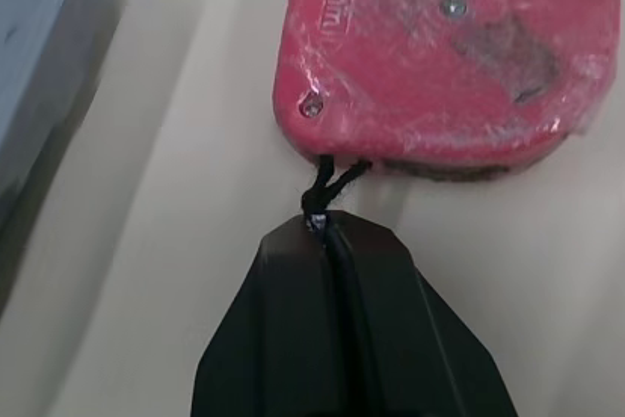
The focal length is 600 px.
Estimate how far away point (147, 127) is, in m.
0.122
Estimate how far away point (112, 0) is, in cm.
13.1
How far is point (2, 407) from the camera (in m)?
0.109
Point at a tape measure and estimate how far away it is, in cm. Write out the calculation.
Pixel: (447, 26)
Opposite edges: (285, 13), (619, 35)
Size in the image = sqrt((619 - 285)**2 + (35 - 13)**2) = 335 px
True size ~ 5.5 cm
Distance = focal length * true size / size in the image = 600 * 5.5 / 335 = 9.9 cm
